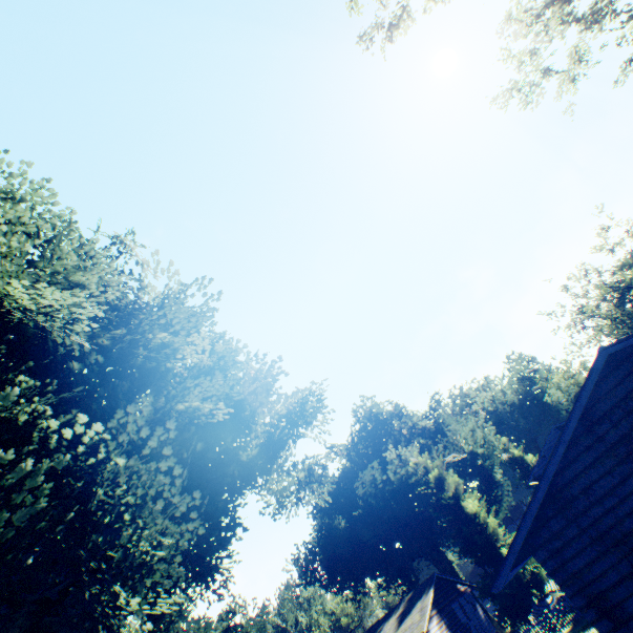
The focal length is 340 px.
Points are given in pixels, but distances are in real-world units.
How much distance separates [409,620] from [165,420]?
75.4ft

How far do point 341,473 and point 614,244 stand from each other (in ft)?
148

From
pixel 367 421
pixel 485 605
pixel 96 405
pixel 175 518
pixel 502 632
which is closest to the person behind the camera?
pixel 96 405

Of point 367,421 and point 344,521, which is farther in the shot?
point 367,421

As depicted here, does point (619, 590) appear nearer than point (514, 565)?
Yes

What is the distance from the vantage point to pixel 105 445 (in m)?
14.4

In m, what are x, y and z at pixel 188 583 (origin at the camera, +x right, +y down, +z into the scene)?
(-10.46, 21.71, 27.19)

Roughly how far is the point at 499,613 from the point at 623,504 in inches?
1149

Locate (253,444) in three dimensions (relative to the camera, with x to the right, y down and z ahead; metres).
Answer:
(-5.82, 11.76, 30.73)

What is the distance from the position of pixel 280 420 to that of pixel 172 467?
12931 mm

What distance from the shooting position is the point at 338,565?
38.5 m

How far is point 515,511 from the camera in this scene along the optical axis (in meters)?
75.0

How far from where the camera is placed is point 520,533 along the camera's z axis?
8.66m

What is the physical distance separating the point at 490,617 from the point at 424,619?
869 inches

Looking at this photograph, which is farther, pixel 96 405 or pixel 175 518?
pixel 175 518

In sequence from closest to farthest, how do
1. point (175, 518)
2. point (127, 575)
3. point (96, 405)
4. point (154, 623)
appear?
point (127, 575), point (96, 405), point (175, 518), point (154, 623)

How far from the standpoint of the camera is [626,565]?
7776 mm

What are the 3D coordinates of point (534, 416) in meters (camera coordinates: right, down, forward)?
(51.13, 23.46, 80.11)

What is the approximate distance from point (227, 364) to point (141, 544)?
1628cm

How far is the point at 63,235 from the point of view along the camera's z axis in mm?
18994

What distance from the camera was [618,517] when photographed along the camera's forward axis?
318 inches

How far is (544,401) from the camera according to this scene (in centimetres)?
7811

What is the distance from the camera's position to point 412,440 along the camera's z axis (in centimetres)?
5027
